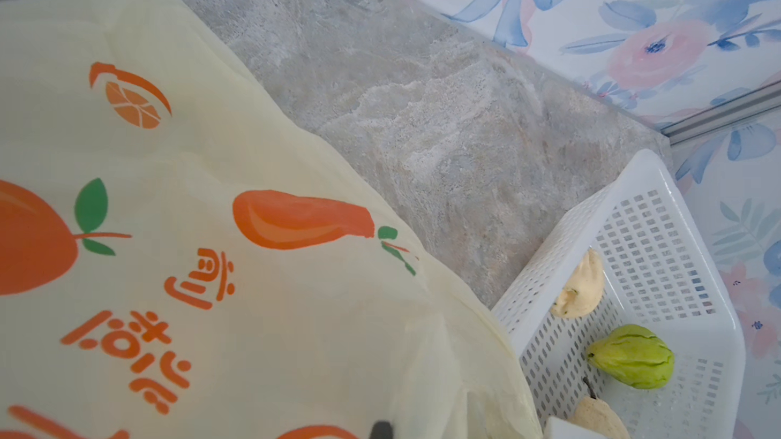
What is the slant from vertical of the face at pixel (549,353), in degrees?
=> 89 degrees.
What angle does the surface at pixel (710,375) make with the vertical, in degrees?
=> 15 degrees.
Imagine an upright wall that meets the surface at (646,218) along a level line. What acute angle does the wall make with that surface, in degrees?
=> 19 degrees.
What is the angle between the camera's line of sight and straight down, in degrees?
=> 33 degrees.
